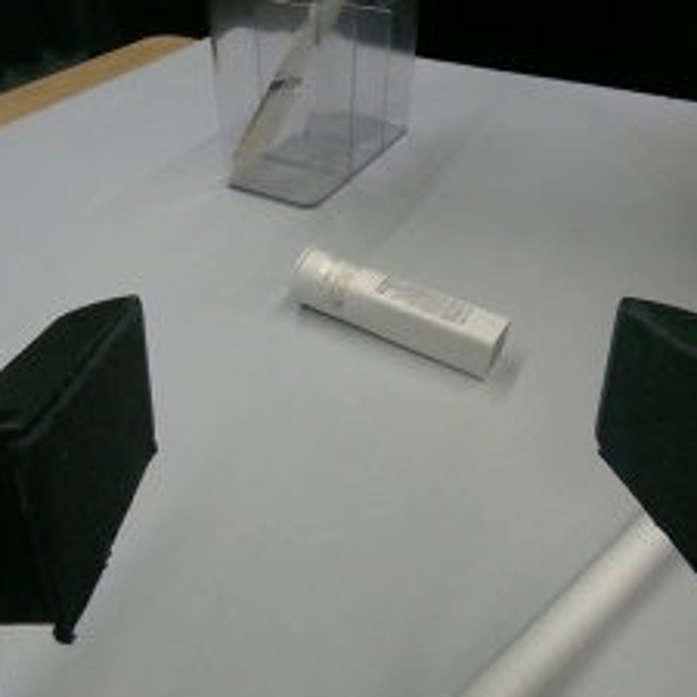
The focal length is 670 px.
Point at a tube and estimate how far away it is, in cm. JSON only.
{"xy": [401, 311], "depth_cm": 26.5}
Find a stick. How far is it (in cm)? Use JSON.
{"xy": [556, 652], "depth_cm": 17.6}
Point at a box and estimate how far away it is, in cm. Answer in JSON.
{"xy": [354, 106], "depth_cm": 36.2}
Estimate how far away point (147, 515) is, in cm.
21.6
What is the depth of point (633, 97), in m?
0.486
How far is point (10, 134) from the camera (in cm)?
44.4
